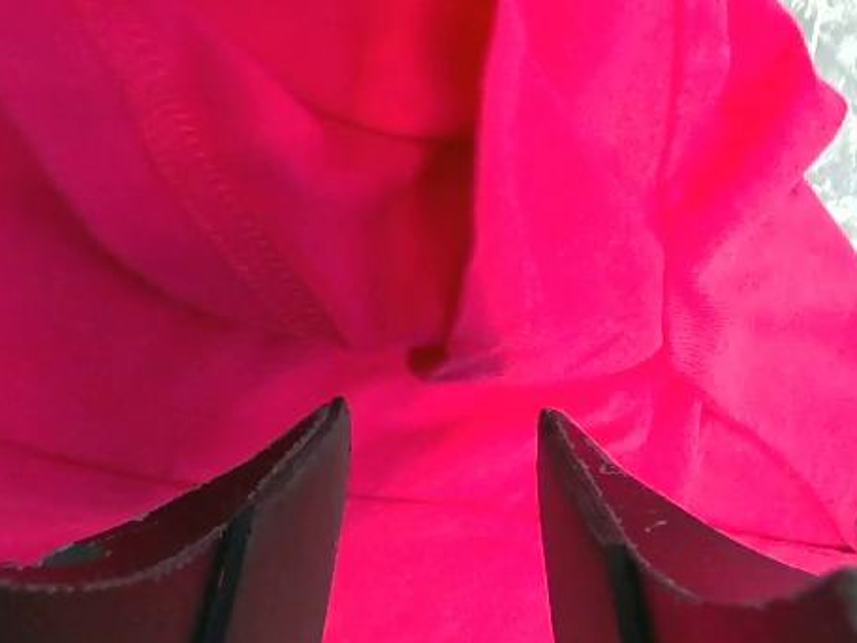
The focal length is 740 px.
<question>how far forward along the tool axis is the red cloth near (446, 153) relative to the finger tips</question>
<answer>0.048 m</answer>
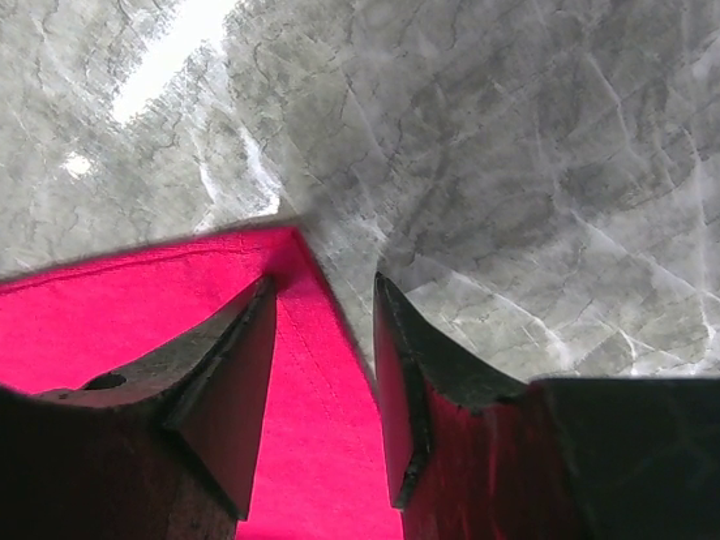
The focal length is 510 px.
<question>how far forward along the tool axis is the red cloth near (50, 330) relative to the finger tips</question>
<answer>0.008 m</answer>
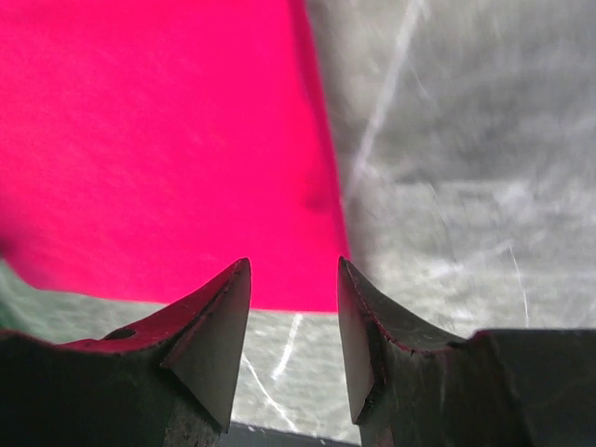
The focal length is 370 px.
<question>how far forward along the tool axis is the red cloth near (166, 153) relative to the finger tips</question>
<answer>0.056 m</answer>
